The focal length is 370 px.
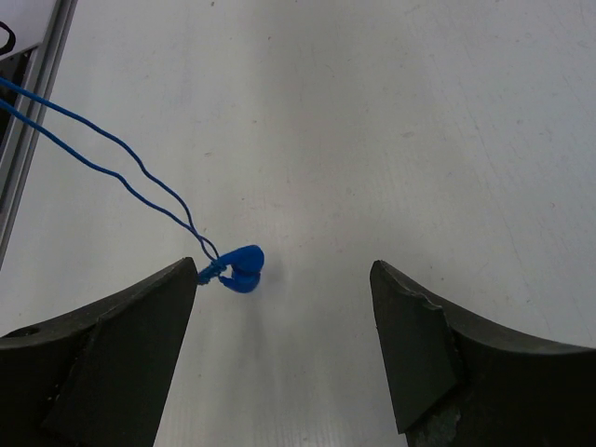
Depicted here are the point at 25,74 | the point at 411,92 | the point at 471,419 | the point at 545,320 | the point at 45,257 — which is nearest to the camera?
the point at 471,419

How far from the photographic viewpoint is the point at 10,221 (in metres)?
0.34

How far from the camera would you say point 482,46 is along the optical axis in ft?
0.81

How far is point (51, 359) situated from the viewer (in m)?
0.06

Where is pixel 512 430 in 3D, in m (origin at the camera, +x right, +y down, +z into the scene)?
(0.034, 0.032, 0.058)

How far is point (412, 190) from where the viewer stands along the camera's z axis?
0.22m

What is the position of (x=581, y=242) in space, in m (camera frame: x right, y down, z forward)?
(0.140, 0.007, 0.179)

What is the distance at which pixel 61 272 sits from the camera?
0.29 metres

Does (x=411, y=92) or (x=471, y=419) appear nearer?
(x=471, y=419)

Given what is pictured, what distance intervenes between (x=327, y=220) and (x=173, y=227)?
11.7 cm

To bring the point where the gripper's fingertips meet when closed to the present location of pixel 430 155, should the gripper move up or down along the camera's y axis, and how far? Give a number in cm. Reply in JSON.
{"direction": "up", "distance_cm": 6.2}

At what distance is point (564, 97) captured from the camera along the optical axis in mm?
213

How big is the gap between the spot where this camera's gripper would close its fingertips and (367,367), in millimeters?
79

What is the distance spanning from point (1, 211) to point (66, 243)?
0.12 m

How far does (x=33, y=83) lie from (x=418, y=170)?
1.552ft

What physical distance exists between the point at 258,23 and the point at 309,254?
0.803 feet

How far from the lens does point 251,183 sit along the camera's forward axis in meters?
0.26

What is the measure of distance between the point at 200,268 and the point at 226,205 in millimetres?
49

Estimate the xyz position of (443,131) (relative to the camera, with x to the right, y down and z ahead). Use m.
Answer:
(0.092, -0.062, 0.230)

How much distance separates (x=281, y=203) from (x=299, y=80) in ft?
0.37

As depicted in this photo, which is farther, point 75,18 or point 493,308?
point 75,18

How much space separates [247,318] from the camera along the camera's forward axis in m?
0.22

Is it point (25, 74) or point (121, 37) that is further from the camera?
point (25, 74)

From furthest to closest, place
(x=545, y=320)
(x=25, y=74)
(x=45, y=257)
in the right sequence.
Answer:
1. (x=25, y=74)
2. (x=45, y=257)
3. (x=545, y=320)

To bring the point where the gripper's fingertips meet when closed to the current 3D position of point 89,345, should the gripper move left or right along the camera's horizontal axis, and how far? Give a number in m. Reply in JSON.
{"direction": "left", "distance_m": 0.036}

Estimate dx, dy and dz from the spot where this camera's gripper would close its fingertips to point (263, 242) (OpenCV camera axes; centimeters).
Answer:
(-1.7, -0.8, 8.9)

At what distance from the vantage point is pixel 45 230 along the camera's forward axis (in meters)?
0.32
